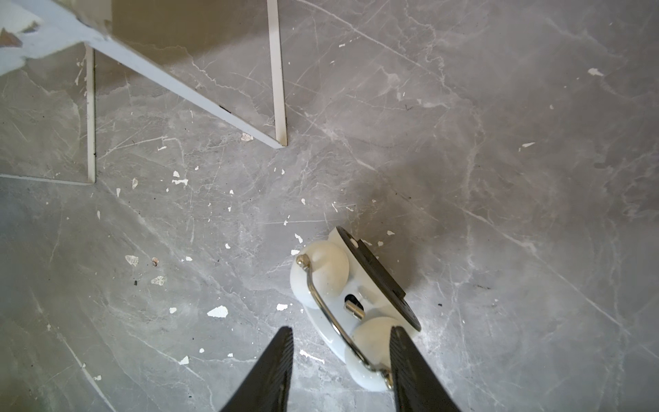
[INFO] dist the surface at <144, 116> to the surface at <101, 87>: 9.1 cm
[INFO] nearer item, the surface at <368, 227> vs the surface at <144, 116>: the surface at <368, 227>
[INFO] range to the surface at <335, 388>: 21.8 cm
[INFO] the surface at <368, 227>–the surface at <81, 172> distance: 39.6 cm
